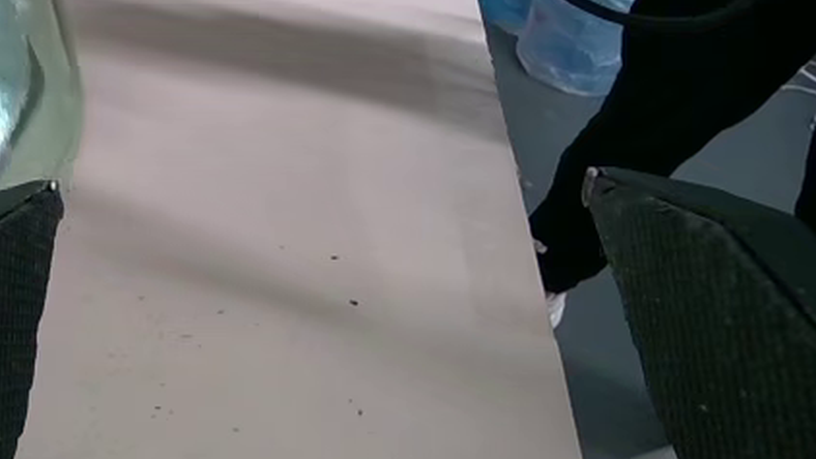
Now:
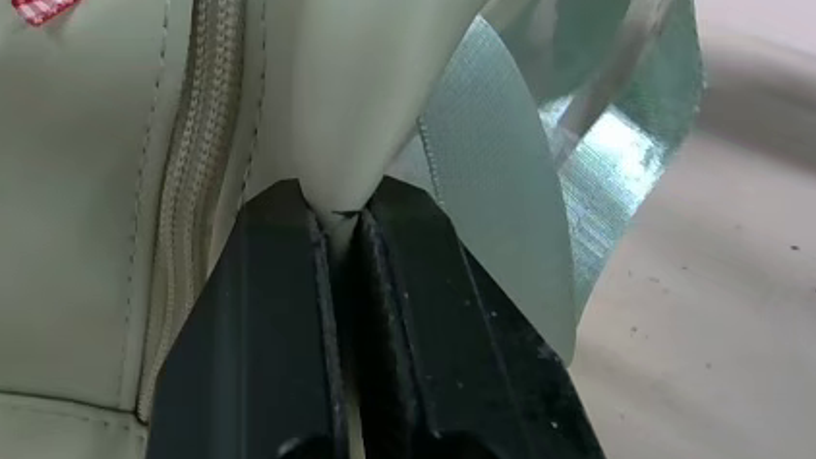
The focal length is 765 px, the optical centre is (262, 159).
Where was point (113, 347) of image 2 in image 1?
out of view
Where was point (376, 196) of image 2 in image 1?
out of view
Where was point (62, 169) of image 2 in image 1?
out of view
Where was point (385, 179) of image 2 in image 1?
out of view
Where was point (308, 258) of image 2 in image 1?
on the gripper
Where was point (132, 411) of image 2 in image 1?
out of view
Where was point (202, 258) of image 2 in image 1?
out of view
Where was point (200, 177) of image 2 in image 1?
out of view
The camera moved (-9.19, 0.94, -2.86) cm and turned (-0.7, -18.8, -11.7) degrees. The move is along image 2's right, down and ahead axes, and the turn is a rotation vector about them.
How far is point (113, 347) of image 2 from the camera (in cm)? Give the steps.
Same point in image 1: out of view, so can't triangulate
Depth by eye ≈ 12.6 cm
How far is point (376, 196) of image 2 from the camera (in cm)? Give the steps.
Same point in image 1: out of view, so can't triangulate
Depth by eye ≈ 8.8 cm
